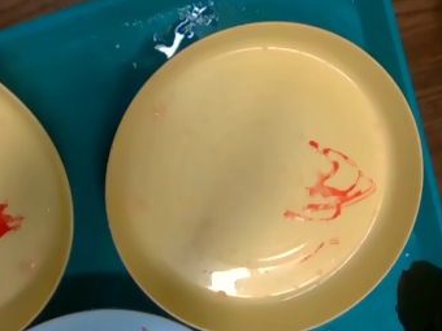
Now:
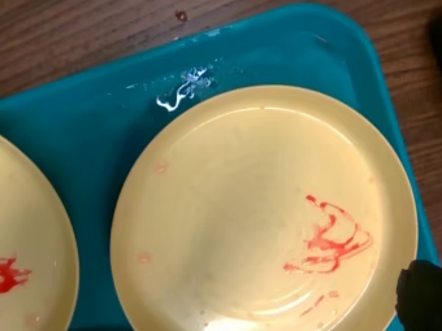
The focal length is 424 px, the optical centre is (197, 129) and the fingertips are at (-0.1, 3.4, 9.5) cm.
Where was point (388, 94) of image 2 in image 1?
[398, 35]
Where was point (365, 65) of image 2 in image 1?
[376, 4]
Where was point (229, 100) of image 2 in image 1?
[230, 39]
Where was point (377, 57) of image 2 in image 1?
out of view
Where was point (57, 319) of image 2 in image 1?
[52, 266]
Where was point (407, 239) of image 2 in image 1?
[411, 186]
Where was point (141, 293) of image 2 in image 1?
[138, 241]
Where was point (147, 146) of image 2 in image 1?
[142, 87]
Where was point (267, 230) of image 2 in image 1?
[267, 177]
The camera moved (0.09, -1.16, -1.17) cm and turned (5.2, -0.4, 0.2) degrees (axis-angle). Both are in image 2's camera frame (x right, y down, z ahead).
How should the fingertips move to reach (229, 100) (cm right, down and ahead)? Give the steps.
Match in image 1: (230, 39)
Lens distortion: small
Corrected for the turn = (230, 39) rotated by (-5.2, 0.4, -0.2) degrees = (232, 78)
Disparity in y = 78 − 100 = -22 px
Pixels from centre = 78 − 129 = -51 px
Depth = (focal length × move down − pixels from centre × move ahead) / disparity = (424 × (-1.16) − (-51) × (-1.17)) / (-22) = (-491.84 − 59.67) / (-22) = -551.51 / (-22) = 25.1 cm
Right of the camera = (x − centre x) × depth / focal length = (229 − 197) × 25.1 / 424 = 1.9 cm
Down from the camera = (y − centre y) × depth / focal length = (100 − 129) × 25.1 / 424 = -1.7 cm
Offset = (right, down, depth) − fingertips = (1.9, -1.7, 25.1) − (-0.1, 3.4, 9.5) = (2.0, -5.1, 15.6) cm
Is that point where the fingertips would close? no
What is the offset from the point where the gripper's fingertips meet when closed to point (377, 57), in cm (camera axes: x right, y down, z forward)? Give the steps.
Match in image 1: out of view, so can't triangulate
Depth by eye ≈ 25.7 cm
Right of the camera = (x − centre x) × depth / focal length = (377 − 197) × 25.7 / 424 = 10.9 cm
Down from the camera = (y − centre y) × depth / focal length = (57 − 129) × 25.7 / 424 = -4.4 cm
Offset = (right, down, depth) − fingertips = (10.9, -4.4, 25.7) − (-0.1, 3.4, 9.5) = (11.0, -7.8, 16.2) cm
Is that point where the fingertips would close? no
